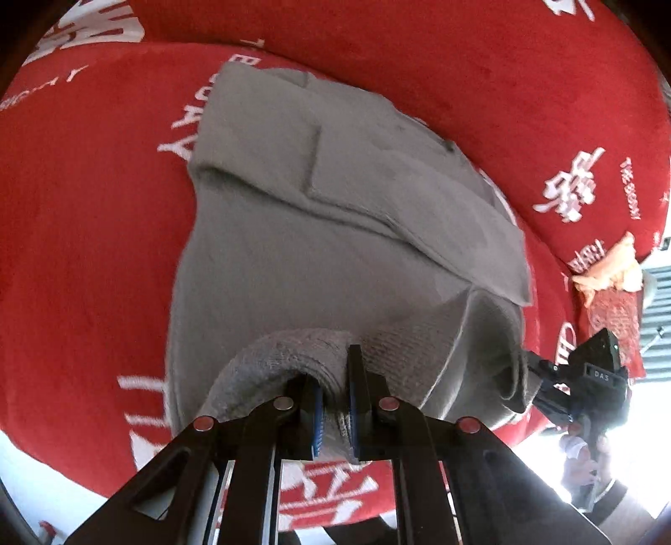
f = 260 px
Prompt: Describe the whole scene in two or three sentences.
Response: A grey piece of fabric, partly folded, lies on a red surface printed with white lettering and characters. A black gripper at the bottom of the view is at the near edge of the fabric, and another black robotic device is visible on the right. A peach-coloured cloth and a bright area can also be seen on the right side.

Prompt: Which is closer to where the photo was taken from, the point at column 314, row 187 or the point at column 132, row 247?
Response: point at column 132, row 247

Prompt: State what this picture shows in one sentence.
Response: A black gripper reaches toward a partly folded grey cloth resting on a red surface with white printed writing, with another dark robotic device on the right.

Prompt: Compute the depth of the soft grey knit garment near column 318, row 218 in camera coordinates. Use centimeters. Number only.
Response: 21.8

Prompt: Tell me the distance from the camera to the point at column 227, row 130. Use centimeters. Number only.
Response: 19.1

Prompt: between the point at column 464, row 183 and the point at column 394, row 305 which is further from camera
Response: point at column 464, row 183

